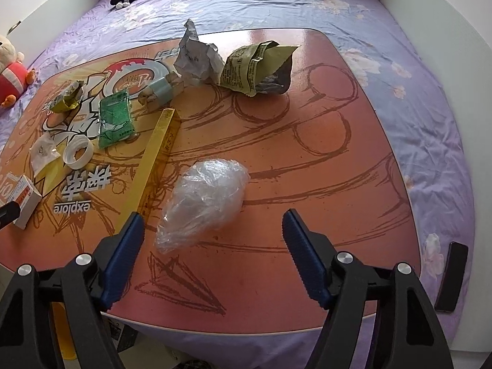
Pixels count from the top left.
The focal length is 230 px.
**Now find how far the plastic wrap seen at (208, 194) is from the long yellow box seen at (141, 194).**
6.5 cm

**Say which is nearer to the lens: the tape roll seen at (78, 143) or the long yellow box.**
the long yellow box

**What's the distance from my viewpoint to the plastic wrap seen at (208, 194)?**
13.2 cm

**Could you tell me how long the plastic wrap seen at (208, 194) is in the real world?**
6.4 cm

